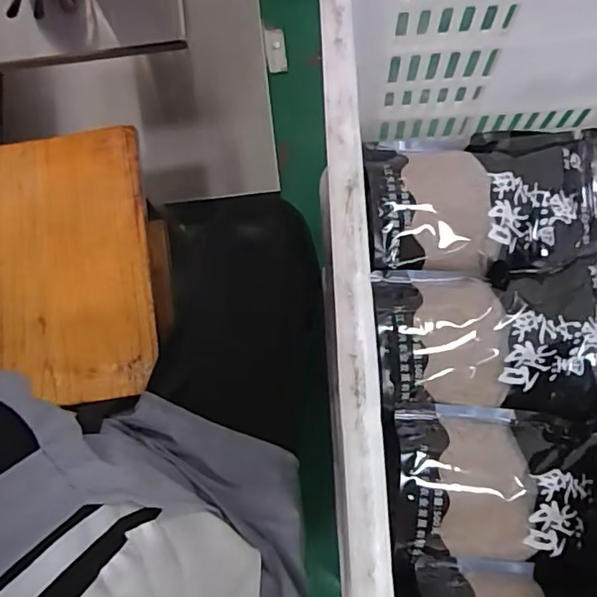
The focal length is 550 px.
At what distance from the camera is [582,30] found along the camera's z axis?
0.428 metres

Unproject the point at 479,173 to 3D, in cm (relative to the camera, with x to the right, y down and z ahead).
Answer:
(15.9, -11.0, 48.7)

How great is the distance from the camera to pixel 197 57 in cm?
100.5

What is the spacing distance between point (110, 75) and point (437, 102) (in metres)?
0.691

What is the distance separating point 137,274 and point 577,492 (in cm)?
46.8

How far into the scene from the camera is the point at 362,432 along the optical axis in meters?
0.247

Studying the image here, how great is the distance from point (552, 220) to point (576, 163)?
68 millimetres

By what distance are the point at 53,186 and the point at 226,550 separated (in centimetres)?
45.0

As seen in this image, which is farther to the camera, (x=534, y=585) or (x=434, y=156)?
(x=434, y=156)

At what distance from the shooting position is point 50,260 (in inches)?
23.89

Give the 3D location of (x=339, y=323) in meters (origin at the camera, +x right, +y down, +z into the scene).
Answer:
(0.019, 0.012, 0.261)

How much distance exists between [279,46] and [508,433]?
89.6 centimetres

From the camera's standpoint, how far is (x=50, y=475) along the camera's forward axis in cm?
23.8

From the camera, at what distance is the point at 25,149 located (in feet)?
2.101

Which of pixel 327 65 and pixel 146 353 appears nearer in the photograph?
pixel 327 65

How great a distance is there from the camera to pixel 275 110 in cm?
104.2

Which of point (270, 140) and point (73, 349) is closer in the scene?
point (73, 349)

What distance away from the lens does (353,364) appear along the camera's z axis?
0.255 metres

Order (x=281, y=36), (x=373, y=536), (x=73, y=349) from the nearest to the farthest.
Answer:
(x=373, y=536), (x=73, y=349), (x=281, y=36)

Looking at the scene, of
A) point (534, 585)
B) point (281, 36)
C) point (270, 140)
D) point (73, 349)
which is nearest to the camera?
point (534, 585)

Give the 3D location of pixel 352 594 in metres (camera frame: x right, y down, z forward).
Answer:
(0.023, 0.128, 0.232)

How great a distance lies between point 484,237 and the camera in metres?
0.479

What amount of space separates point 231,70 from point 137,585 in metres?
0.919
